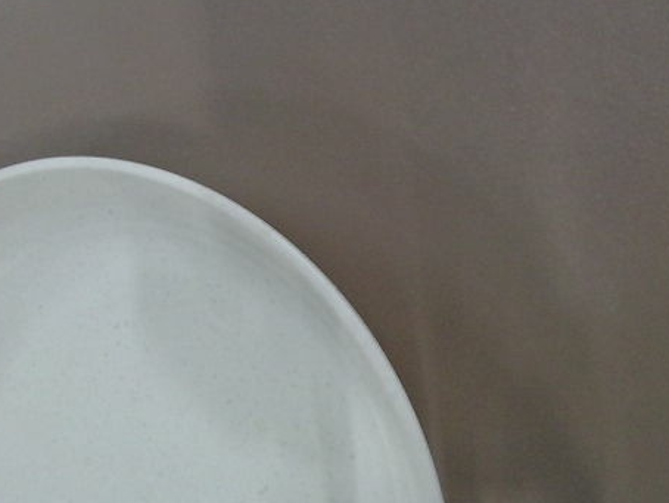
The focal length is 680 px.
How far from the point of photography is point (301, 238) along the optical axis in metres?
0.185

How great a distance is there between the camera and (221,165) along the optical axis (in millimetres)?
192

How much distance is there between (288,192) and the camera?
0.185 metres

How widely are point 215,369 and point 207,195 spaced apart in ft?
0.172

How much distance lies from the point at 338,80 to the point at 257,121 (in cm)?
2.6

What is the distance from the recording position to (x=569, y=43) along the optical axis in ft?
0.507

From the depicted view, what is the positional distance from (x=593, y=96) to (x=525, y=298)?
0.050 m

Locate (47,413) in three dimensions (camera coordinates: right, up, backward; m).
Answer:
(-0.091, -0.052, -0.221)

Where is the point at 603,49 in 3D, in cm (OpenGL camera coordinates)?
(6.1, 4.6, -15.2)

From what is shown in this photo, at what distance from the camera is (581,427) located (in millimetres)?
164

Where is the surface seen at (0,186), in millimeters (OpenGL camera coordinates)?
(-92, 18, -192)

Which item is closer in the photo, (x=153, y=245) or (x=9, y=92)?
(x=153, y=245)

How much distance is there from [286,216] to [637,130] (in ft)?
0.297

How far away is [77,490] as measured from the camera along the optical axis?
0.722ft

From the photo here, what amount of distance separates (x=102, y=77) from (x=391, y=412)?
128mm

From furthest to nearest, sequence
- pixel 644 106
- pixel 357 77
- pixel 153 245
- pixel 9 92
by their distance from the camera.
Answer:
pixel 9 92
pixel 153 245
pixel 357 77
pixel 644 106

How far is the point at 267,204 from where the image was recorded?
0.188 m

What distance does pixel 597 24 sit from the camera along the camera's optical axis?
0.499 ft

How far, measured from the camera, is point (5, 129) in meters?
0.219

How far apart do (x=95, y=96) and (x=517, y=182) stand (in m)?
0.126

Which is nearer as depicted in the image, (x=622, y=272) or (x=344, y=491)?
(x=622, y=272)

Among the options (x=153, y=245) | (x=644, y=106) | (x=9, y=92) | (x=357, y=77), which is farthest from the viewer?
(x=9, y=92)

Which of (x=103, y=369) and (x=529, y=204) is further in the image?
(x=103, y=369)
